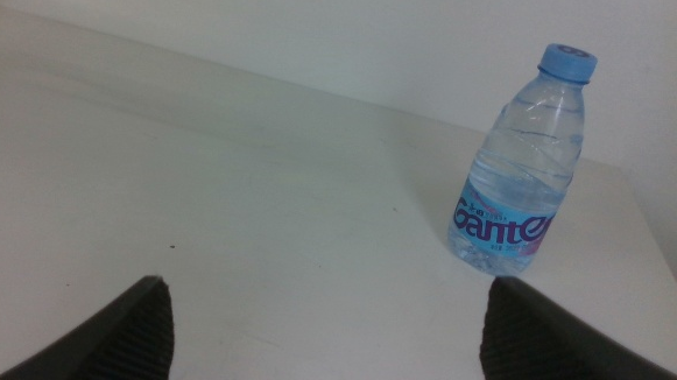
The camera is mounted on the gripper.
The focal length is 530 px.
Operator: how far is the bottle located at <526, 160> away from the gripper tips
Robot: 10.7 in
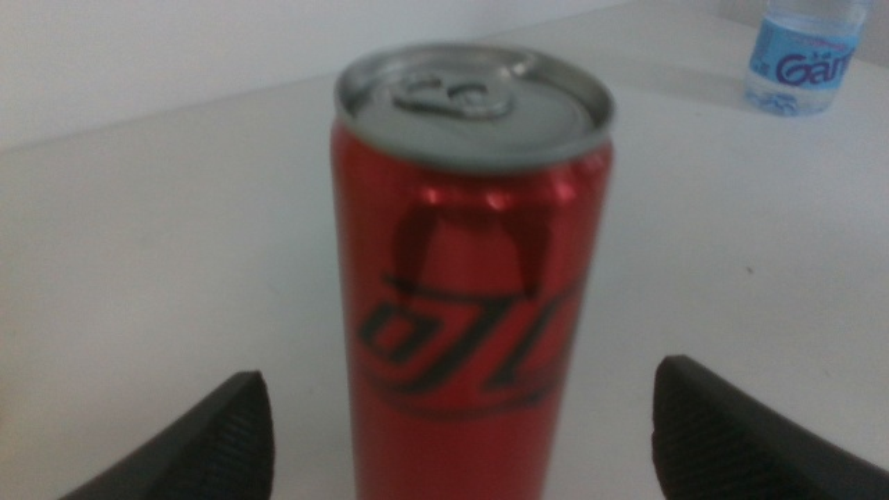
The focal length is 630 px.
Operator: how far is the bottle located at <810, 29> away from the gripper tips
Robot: 16.5 in
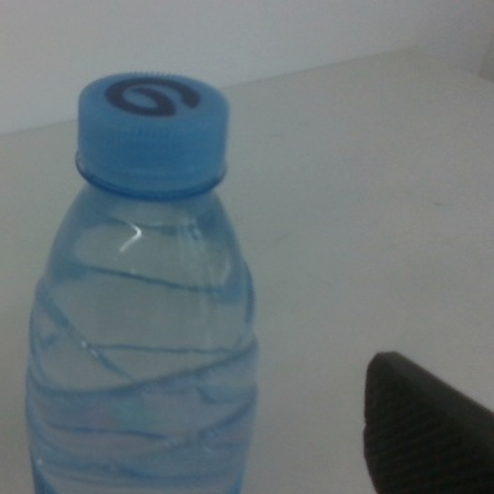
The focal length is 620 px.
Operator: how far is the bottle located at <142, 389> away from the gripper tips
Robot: 6.6 in
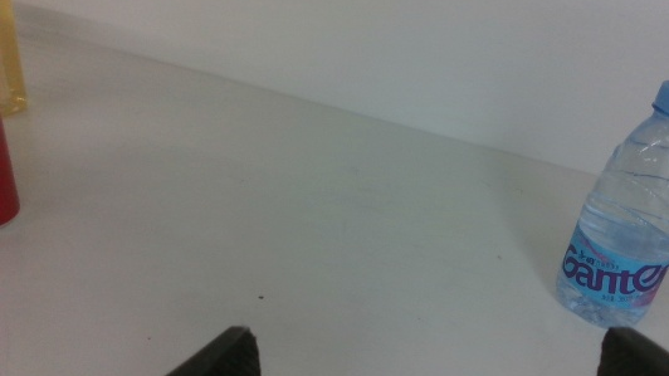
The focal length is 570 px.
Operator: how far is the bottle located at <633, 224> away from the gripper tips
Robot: 10.7 in
